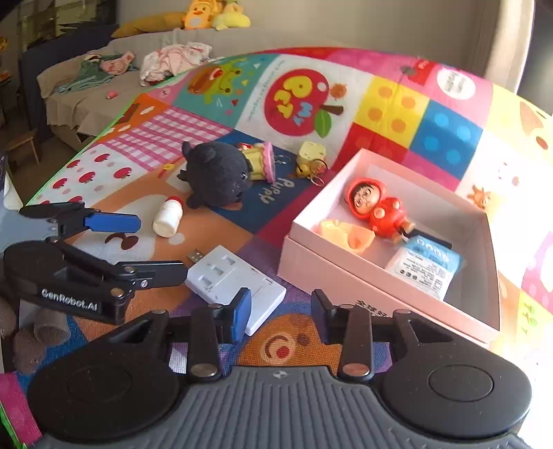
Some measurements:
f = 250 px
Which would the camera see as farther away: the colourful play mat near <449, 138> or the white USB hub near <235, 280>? The colourful play mat.
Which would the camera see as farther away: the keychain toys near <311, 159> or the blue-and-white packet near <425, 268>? The keychain toys.
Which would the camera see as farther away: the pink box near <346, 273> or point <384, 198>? Point <384, 198>.
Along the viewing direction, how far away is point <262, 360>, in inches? 7.1 in.
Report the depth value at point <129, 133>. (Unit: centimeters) 43.4 cm.
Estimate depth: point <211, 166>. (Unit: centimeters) 25.5 cm.
